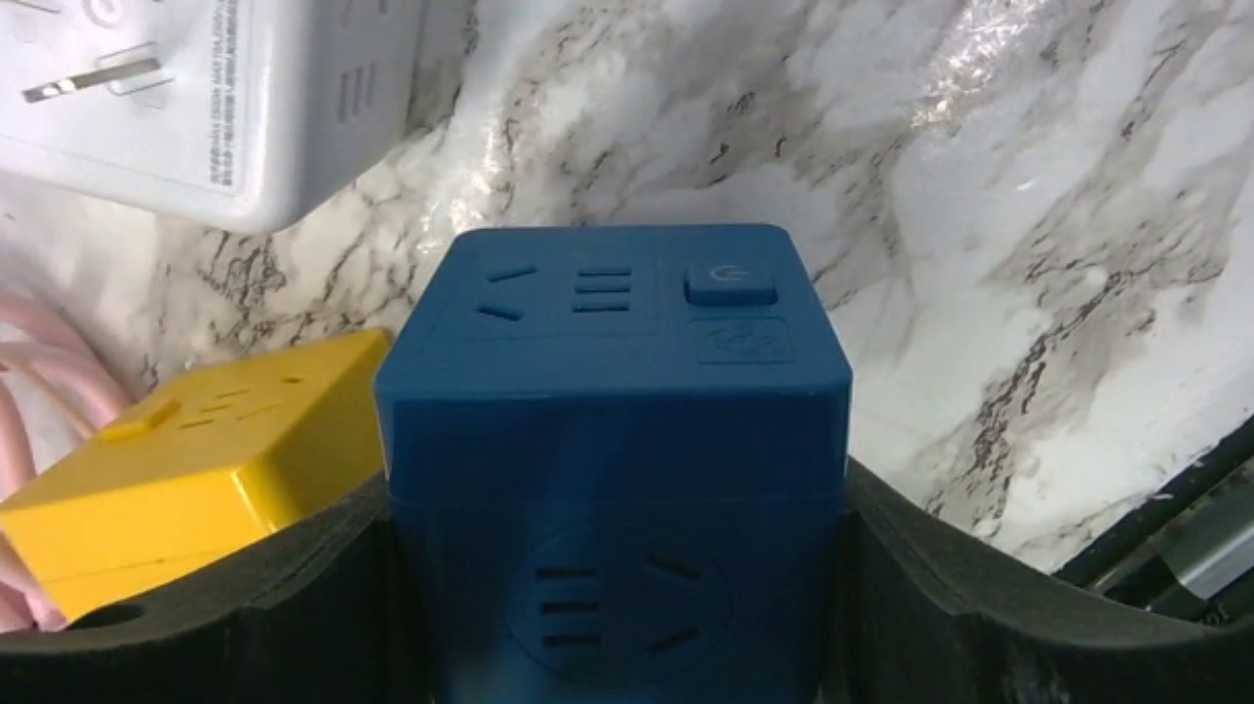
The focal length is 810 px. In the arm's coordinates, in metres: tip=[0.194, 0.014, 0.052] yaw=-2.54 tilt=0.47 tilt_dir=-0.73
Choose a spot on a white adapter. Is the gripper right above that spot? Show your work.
White adapter: at (213, 15)
Spot straight below the gripper: (631, 465)
Offset right in the picture ≈ -0.050 m
Offset up in the picture ≈ 0.078 m
Picture right, in the arm's axes = (cos(yaw), sin(yaw)) = (cos(-2.54), sin(-2.54)) = (-0.824, -0.566)
Picture up, in the arm's axes = (-sin(yaw), cos(yaw)) = (0.566, -0.824)
Move = offset right * picture right + offset up * picture up = -0.050 * (-0.824, -0.566) + 0.078 * (0.566, -0.824) = (0.085, -0.036) m
Goal = tip + move = (0.194, 0.014) + (0.085, -0.036) = (0.279, -0.022) m
Length of the move = sqrt(0.085^2 + (-0.036)^2) = 0.092 m
Lined up (within 0.02 m)? 0.092 >= 0.02, so no
